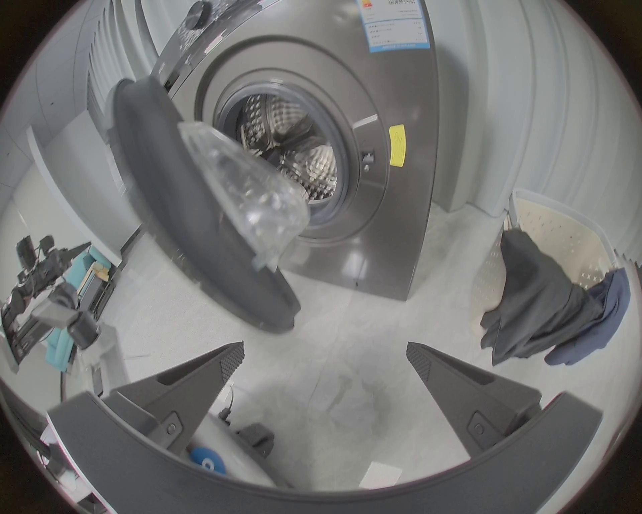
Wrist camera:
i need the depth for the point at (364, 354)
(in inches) I'd say 18.6 in.
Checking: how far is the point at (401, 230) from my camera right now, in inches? I'd estimate 12.2 in.
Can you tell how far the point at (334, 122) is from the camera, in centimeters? Roughly 21.5 cm from the viewpoint.
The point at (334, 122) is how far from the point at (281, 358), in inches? Just about 25.3 in.
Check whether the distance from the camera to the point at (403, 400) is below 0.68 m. Yes.
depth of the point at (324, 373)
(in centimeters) Looks like 46.7 cm.
